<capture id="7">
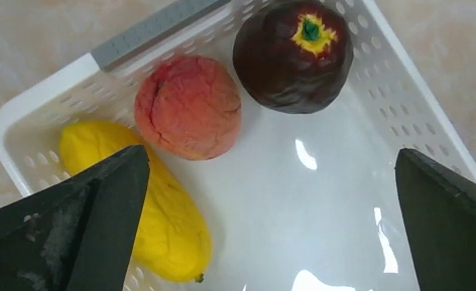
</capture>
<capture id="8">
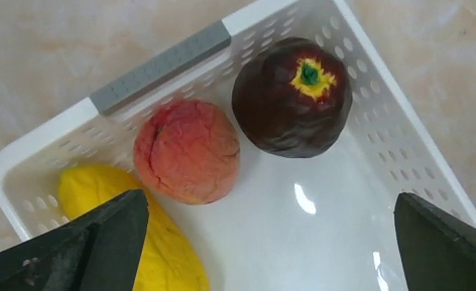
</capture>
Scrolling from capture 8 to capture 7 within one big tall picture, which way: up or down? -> Down
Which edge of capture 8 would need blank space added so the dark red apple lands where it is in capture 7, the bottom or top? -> Bottom
